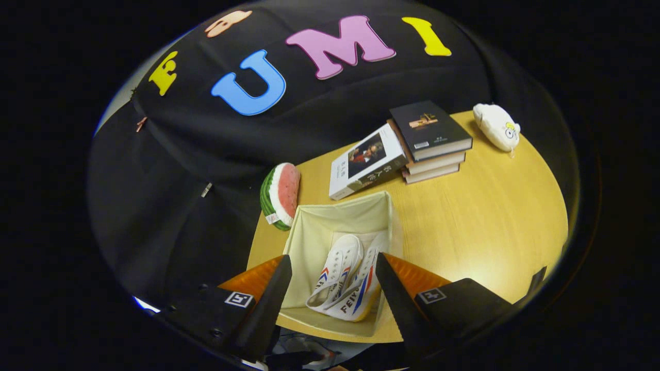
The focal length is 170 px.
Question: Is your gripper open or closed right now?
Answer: My gripper is open, with a wide gap between the fingers.

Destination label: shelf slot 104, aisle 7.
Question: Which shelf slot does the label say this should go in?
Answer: The label says it should go in shelf slot 104.

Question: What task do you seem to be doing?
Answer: Putting shoes into a box.

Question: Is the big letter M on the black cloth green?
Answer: No, it's pink.

Question: Guess how far the open cream fabric storage box at (335, 216) is from the lens. Answer in a sentence.
Answer: The open cream fabric storage box at (335, 216) has a depth from the camera of 14.0 inches.

